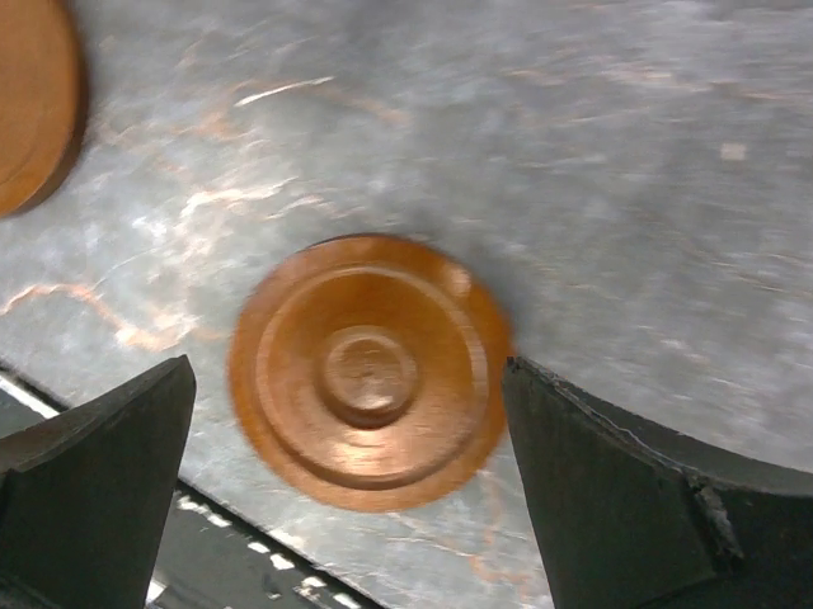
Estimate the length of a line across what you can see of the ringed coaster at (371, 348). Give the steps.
Real span: about 10.8 cm
Edge pixels: (356, 509), (380, 236)
Span in the image = sqrt((380 - 356)^2 + (509 - 236)^2) = 274 px
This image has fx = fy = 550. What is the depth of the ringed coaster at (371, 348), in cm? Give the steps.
Distance from the camera = focal length * real span / span in the image = 550 * 10.8 / 274 = 21.7 cm
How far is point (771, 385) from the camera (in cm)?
20.0
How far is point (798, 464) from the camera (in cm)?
20.5
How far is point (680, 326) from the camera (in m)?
0.20
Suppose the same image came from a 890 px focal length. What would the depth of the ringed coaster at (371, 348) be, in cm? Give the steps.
Distance from the camera = focal length * real span / span in the image = 890 * 10.8 / 274 = 35.1 cm
